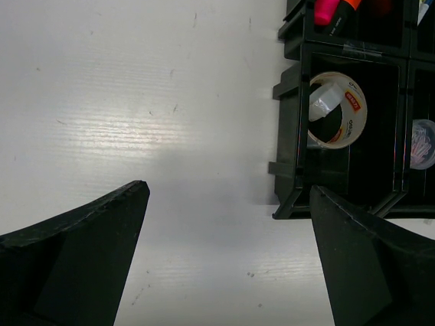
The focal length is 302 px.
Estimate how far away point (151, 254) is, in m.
0.328
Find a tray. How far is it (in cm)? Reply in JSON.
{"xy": [289, 162], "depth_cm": 30.6}
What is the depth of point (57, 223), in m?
0.092
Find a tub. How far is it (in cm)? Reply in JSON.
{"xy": [426, 143], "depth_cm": 35.3}
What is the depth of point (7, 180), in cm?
29.4
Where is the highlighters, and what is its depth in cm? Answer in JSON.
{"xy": [342, 5], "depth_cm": 36.0}
